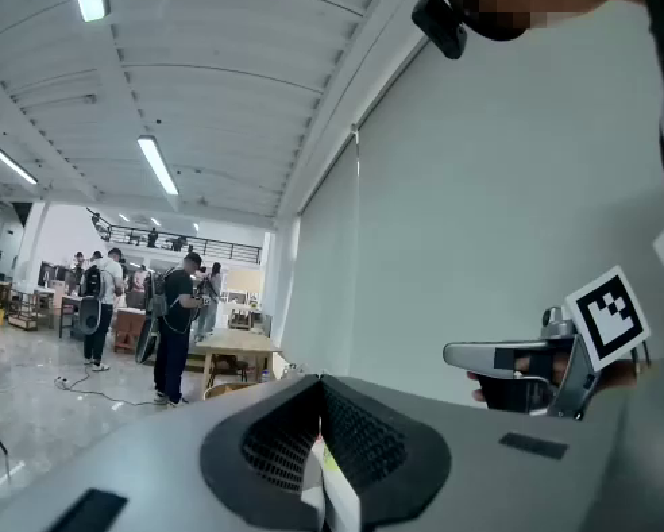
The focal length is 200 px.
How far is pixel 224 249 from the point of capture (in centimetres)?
532.5

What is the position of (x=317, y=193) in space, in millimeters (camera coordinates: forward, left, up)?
(2235, 153, 816)

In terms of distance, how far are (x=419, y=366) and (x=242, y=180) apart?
297.3 cm

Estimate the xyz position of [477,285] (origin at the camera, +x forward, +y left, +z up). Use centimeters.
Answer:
(54.8, -43.5, -5.5)

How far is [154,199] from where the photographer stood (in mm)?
2885

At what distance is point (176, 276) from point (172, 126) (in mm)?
1601

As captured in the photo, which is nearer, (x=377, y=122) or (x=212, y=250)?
(x=377, y=122)

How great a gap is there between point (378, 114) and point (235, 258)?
5.293 meters

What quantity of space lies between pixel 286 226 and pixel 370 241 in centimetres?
198.9

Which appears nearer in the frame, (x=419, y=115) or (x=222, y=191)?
(x=419, y=115)

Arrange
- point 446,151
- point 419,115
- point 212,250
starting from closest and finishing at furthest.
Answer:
point 446,151
point 419,115
point 212,250

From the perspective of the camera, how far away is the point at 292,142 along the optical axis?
1991 mm

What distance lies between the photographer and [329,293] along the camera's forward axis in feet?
4.993

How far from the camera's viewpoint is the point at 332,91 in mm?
1263

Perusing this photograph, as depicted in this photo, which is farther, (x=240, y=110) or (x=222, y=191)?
(x=222, y=191)

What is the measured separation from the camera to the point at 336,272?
1.471 m

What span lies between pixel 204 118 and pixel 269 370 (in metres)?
2.568

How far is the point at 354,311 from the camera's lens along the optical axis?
1172 mm

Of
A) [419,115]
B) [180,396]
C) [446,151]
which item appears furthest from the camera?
[180,396]

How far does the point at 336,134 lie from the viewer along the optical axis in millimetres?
1579

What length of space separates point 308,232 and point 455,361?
7.303 ft

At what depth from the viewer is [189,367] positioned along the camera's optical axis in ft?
7.855

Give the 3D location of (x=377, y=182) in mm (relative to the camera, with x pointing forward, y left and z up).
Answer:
(1142, -266, 483)
